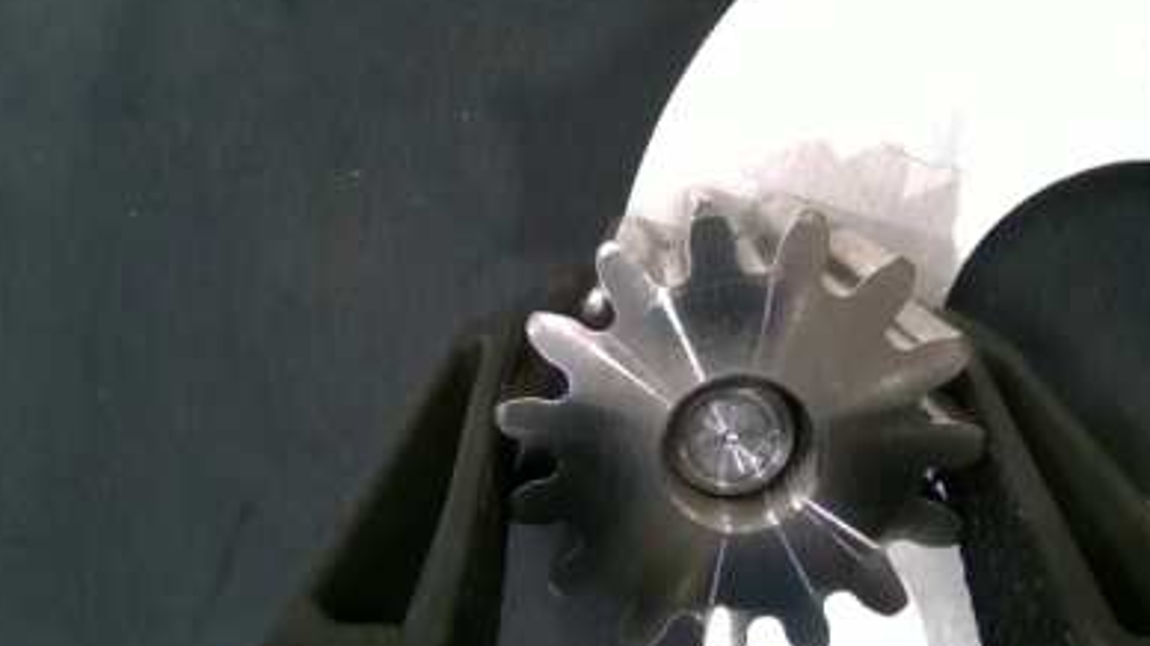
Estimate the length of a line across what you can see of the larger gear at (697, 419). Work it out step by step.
Actual size ≈ 5.0 cm
Endpoints: (499, 410), (978, 434)
Size in the image = √((978 − 499)² + (434 − 410)²) = 480 px
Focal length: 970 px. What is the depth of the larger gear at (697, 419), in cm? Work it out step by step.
Distance = focal length × actual size / size in the image = 970 × 5.0 / 480 = 10.1 cm
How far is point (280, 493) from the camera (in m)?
0.14
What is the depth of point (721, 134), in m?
0.12
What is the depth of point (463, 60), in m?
0.12
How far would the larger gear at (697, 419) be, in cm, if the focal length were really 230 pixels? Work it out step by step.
Distance = focal length × actual size / size in the image = 230 × 5.0 / 480 = 2.4 cm
